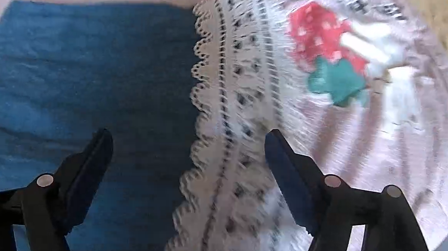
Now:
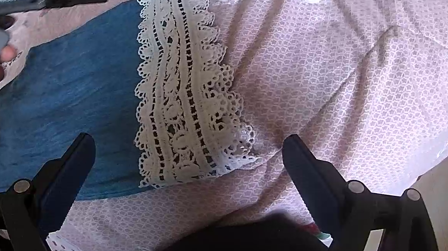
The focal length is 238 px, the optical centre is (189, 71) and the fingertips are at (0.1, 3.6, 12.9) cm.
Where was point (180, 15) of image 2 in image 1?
[271, 105]
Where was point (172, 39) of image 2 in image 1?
[251, 132]
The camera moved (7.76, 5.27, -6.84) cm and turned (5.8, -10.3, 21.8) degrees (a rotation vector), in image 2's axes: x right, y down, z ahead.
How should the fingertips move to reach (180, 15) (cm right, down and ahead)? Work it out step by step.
Same point in image 1: (271, 105)
Lens distortion: small
Corrected for the turn = (271, 105) rotated by (-5.8, 10.3, -21.8) degrees = (336, 88)
Shift in x = 336 - 180 = 156 px
Pixels from centre = 336 - 189 = 147 px
Depth = (focal length * move right - pixels from centre * move ahead) / shift = (238 * 7.76 - 147 * (-6.84)) / 156 = (1846.88 - (-1005.48)) / 156 = 2852.36 / 156 = 18.3 cm
Right of the camera = (x - centre x) * depth / focal length = (180 - 189) * 18.3 / 238 = -0.7 cm
Down from the camera = (y - centre y) * depth / focal length = (15 - 71) * 18.3 / 238 = -4.3 cm
From the fingertips = (right, down, depth) - fingertips = (-0.7, -4.3, 18.3) - (0.1, 3.6, 12.9) = (-0.8, -7.9, 5.4) cm
If I closed now, would that point be between the fingertips? no
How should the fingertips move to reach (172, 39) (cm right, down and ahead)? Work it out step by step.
Same point in image 1: (251, 132)
Lens distortion: small
Corrected for the turn = (251, 132) rotated by (-5.8, 10.3, -21.8) degrees = (327, 124)
Shift in x = 327 - 172 = 155 px
Pixels from centre = 327 - 189 = 138 px
Depth = (focal length * move right - pixels from centre * move ahead) / shift = (238 * 7.76 - 138 * (-6.84)) / 155 = (1846.88 - (-943.92)) / 155 = 2790.8 / 155 = 18.0 cm
Right of the camera = (x - centre x) * depth / focal length = (172 - 189) * 18.0 / 238 = -1.3 cm
Down from the camera = (y - centre y) * depth / focal length = (39 - 71) * 18.0 / 238 = -2.4 cm
From the fingertips = (right, down, depth) - fingertips = (-1.3, -2.4, 18.0) - (0.1, 3.6, 12.9) = (-1.4, -6.0, 5.1) cm
If I closed now, would that point be between the fingertips? no
